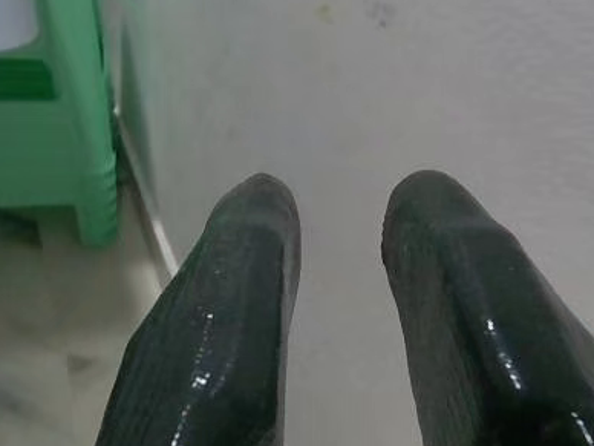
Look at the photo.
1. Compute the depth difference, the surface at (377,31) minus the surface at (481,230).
28.9 centimetres
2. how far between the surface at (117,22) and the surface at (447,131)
87.7 centimetres
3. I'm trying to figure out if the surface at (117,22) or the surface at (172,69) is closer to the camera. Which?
The surface at (172,69)
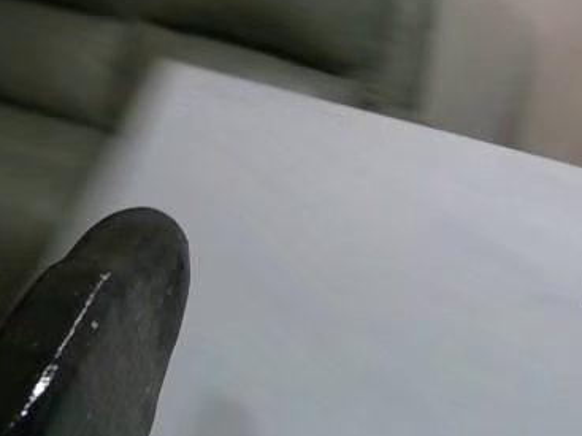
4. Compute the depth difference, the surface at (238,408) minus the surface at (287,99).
-46.3 centimetres
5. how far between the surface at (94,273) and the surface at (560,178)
70.8 centimetres
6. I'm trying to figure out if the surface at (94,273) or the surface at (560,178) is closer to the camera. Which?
The surface at (94,273)
